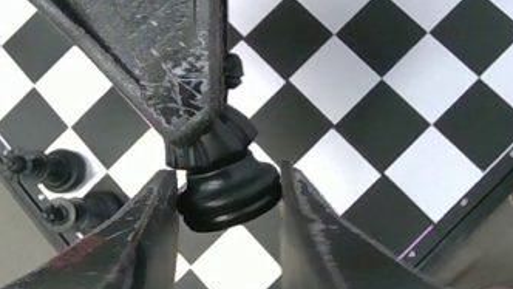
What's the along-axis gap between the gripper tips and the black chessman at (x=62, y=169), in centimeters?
10.5 centimeters
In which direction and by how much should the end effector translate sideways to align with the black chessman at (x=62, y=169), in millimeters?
96 millimeters left
